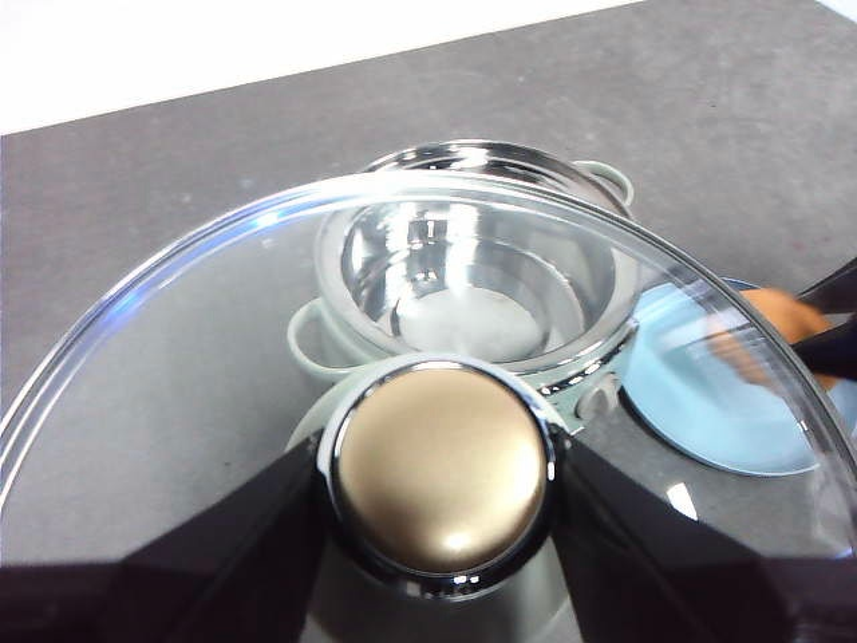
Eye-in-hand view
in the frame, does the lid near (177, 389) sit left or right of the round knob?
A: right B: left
B

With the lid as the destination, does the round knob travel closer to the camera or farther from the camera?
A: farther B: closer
A

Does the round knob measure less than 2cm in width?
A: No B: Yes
A

